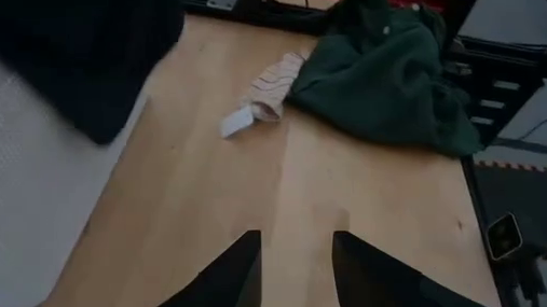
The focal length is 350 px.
The distance from the camera to the striped sock near (x=264, y=93) comes out to 506 mm.
For the fingers to line up with the striped sock near (x=264, y=93), the hand should shift 15 mm left.
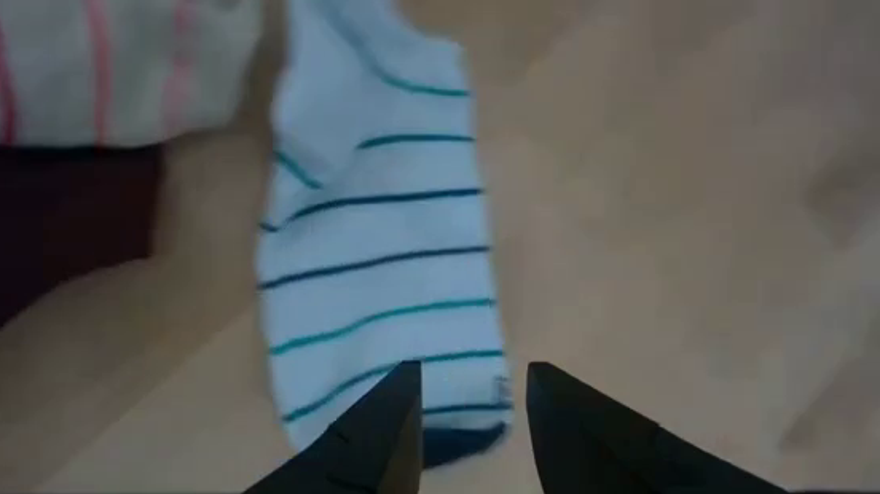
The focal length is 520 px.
The distance from the camera to the pink-striped sock near (x=77, y=72) comes out to 128 mm.
For the fingers to line up with the pink-striped sock near (x=77, y=72), the hand should shift 98 mm left.
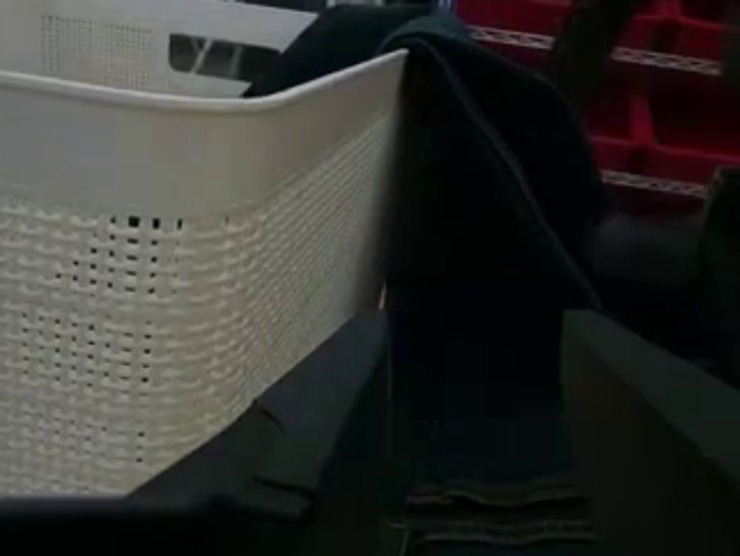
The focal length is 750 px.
The distance from the camera to the white plastic bin near (x=21, y=258) comes out to 190 mm.
For the fingers to line up with the white plastic bin near (x=21, y=258), the hand should shift 111 mm left.
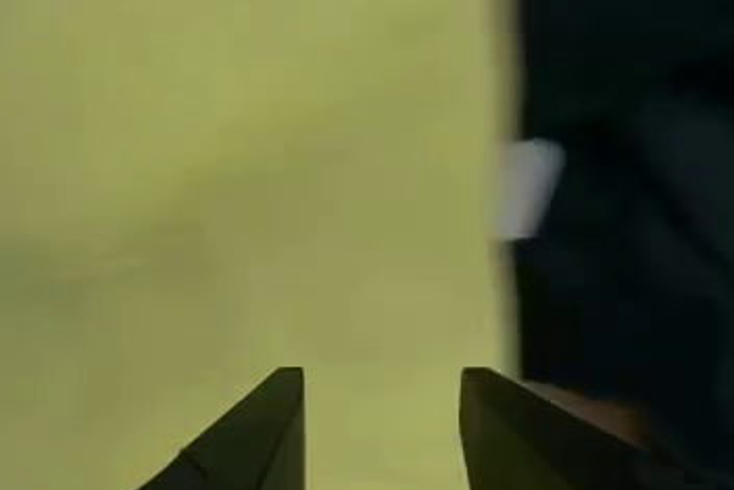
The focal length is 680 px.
The distance from the camera to the yellow shirt near (x=65, y=213) comes out to 201 mm.
For the fingers to line up with the yellow shirt near (x=65, y=213), the hand should shift 87 mm left.
